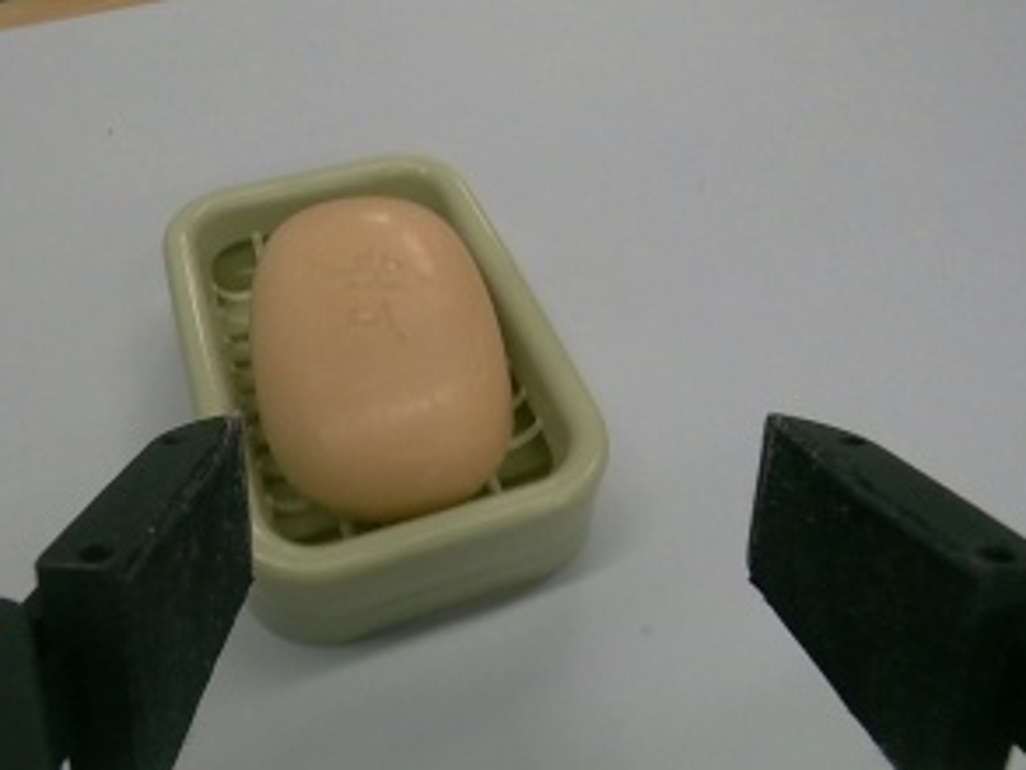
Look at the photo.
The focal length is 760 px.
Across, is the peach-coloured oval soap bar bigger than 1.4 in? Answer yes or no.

yes

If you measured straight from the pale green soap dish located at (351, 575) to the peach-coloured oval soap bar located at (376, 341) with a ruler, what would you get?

Close to 1.9 in.

